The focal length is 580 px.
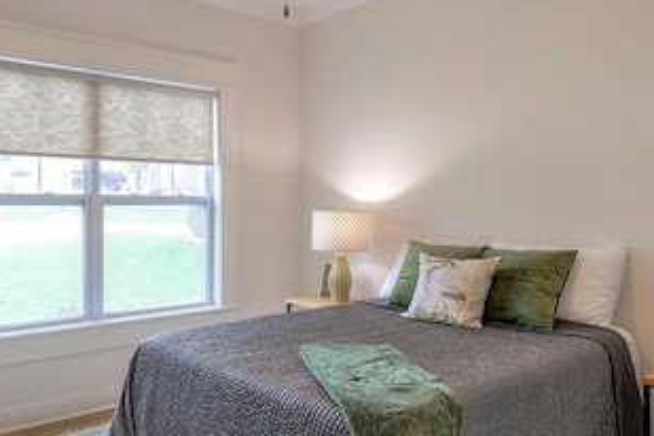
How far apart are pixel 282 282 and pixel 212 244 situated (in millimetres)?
684

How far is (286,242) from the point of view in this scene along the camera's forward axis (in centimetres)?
442

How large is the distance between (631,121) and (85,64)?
2853mm

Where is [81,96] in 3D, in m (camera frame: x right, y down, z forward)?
(-1.46, -0.72, 3.24)

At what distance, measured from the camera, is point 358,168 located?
4088 millimetres

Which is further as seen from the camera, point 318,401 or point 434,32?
point 434,32

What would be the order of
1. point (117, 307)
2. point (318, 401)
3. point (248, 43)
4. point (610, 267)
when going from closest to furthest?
point (318, 401), point (610, 267), point (117, 307), point (248, 43)

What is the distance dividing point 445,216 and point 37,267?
2438mm

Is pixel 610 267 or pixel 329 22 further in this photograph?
pixel 329 22

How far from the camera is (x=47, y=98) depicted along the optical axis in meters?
3.09

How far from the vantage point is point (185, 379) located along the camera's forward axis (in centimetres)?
206

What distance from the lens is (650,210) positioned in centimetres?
287

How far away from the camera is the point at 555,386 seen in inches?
85.4

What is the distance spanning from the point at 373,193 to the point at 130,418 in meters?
2.26

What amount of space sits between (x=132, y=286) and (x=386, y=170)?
184 cm

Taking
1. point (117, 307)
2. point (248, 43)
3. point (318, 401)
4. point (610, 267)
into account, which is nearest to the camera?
point (318, 401)

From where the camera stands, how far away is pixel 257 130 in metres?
4.20

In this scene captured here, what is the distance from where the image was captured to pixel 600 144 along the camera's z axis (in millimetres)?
3018

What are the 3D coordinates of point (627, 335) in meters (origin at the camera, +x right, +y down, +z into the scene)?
(1.31, 0.52, 2.80)

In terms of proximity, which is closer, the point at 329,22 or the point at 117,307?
the point at 117,307

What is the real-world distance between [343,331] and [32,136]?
2023 millimetres

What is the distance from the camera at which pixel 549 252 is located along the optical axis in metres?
2.91

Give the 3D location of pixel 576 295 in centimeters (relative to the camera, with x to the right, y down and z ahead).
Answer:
(113, 36, 287)
